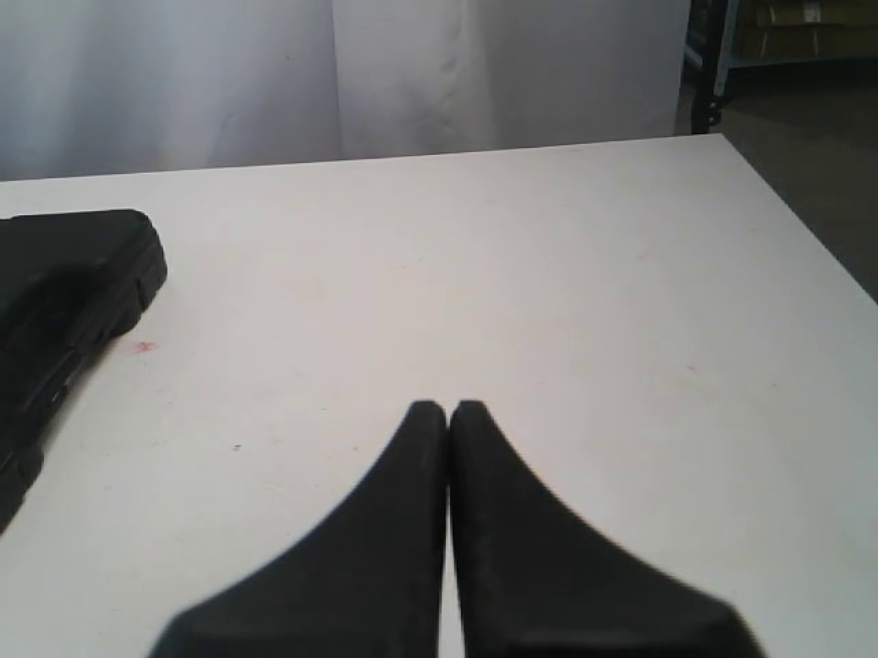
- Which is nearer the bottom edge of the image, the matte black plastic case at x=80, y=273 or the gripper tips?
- the gripper tips
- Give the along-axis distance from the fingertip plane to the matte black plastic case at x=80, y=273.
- 12.4 inches
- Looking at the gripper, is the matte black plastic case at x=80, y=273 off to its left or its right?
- left
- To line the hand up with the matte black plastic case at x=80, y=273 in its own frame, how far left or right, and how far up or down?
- left by 8.9 inches, down by 2.4 inches
